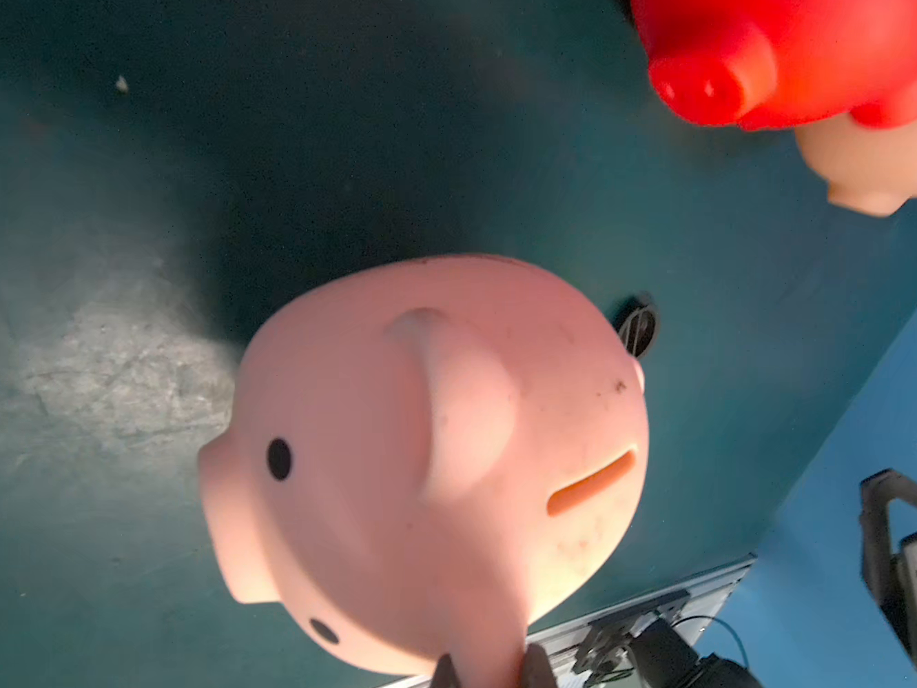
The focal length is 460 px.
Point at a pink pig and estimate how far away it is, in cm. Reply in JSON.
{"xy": [421, 474], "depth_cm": 8.4}
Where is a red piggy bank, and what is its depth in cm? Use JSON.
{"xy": [785, 38], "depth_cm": 11.7}
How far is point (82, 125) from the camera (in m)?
0.11
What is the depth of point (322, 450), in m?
0.09
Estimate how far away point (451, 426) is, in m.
0.08
